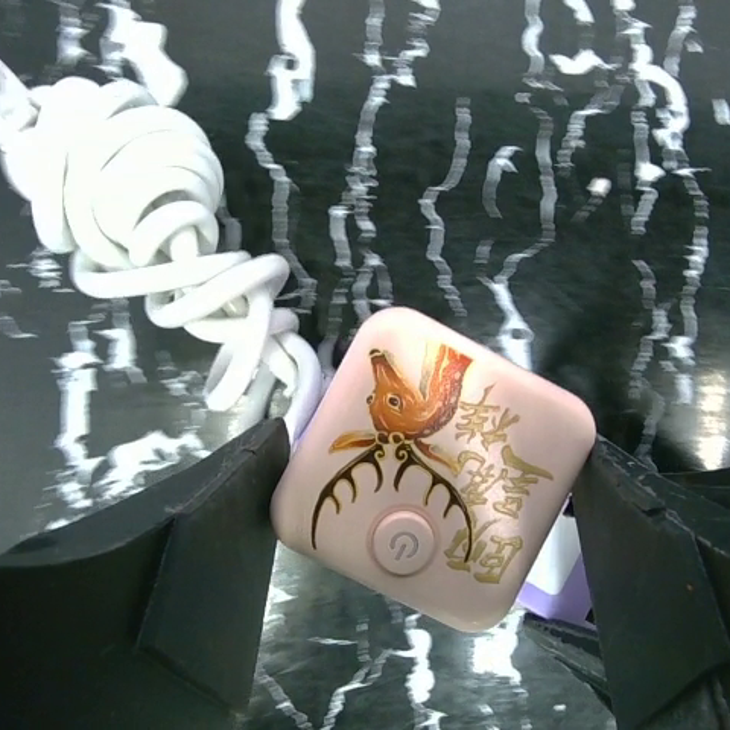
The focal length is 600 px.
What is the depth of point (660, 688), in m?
0.092
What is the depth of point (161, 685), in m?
0.080
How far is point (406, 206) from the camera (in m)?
0.222
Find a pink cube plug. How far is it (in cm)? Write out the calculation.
Position in the image: (437, 457)
Edges: (371, 589), (492, 354)
Size in pixels = sqrt((492 - 371)^2 + (589 - 354)^2) = 264 px
Real size: about 5.4 cm
Depth = focal length * real size / size in pixels = 600 * 5.4 / 264 = 12.3 cm
